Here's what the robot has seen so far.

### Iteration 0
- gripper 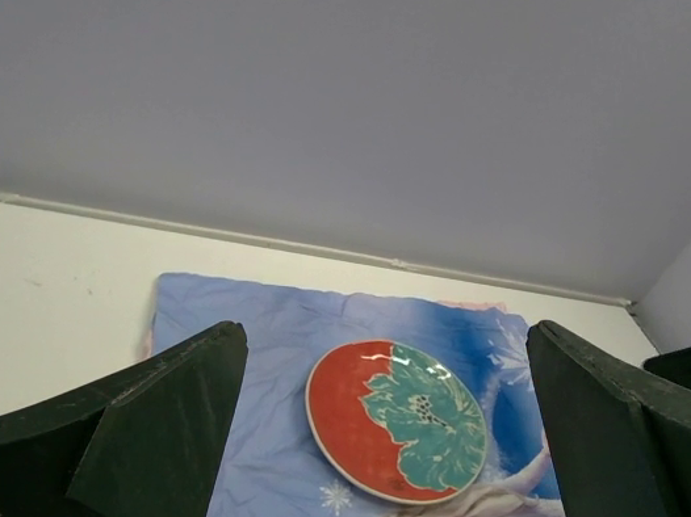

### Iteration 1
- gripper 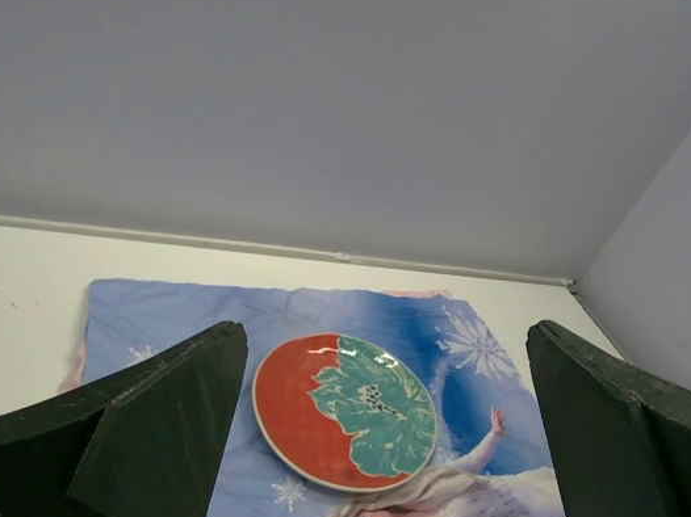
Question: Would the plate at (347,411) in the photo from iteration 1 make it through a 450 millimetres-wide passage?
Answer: yes

